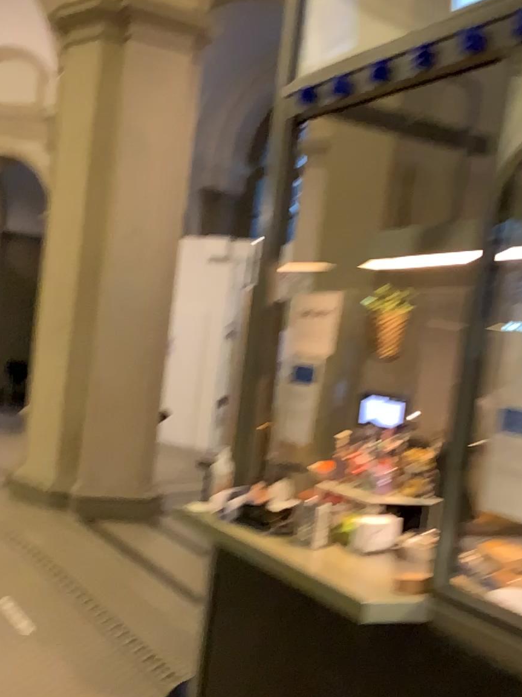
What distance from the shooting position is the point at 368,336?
439 cm

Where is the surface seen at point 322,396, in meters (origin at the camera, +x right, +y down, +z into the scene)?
(0.28, 0.22, 4.44)

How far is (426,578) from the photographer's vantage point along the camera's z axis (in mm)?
2651

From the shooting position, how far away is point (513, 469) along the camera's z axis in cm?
237

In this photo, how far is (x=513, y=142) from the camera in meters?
2.50

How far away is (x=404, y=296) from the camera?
4.33m

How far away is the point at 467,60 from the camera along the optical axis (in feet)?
8.42

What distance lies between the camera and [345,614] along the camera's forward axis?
247 centimetres

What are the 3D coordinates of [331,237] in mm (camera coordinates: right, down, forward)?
(330, -515, 4571)

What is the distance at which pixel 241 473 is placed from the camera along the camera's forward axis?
12.0ft

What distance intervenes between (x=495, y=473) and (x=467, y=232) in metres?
1.64

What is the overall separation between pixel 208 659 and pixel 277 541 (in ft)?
2.68

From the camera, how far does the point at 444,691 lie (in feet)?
7.67

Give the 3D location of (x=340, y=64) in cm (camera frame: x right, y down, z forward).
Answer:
(25, -89, 312)
